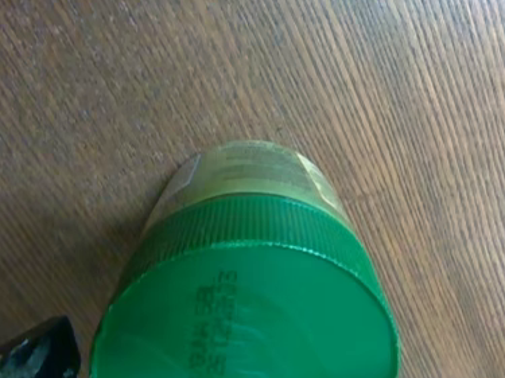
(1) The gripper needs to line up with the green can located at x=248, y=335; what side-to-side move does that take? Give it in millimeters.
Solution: 12 mm left
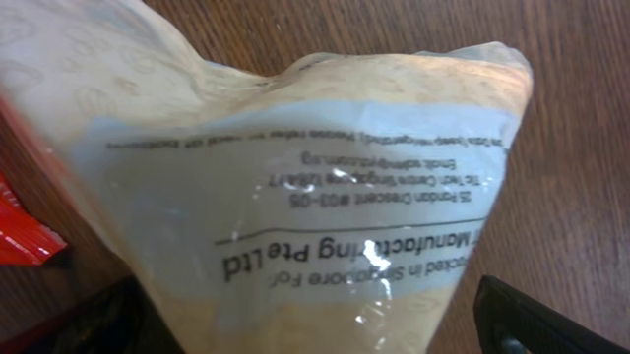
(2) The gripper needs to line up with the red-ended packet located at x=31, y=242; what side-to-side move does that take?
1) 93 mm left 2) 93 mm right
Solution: 1)
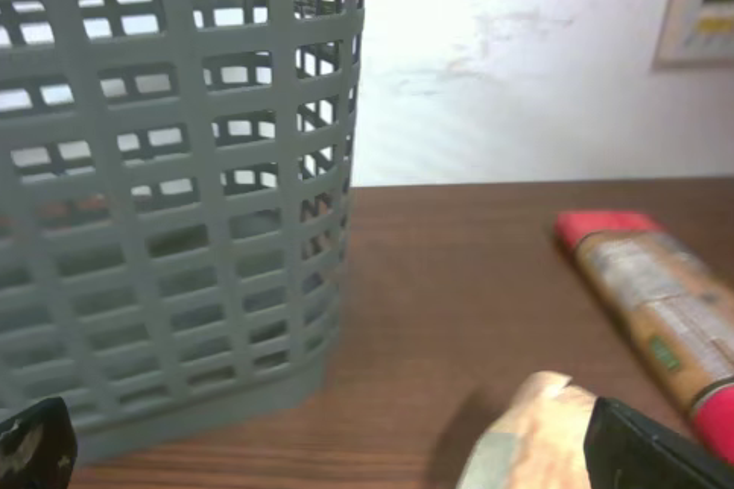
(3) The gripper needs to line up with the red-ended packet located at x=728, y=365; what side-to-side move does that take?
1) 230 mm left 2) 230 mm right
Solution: 2)
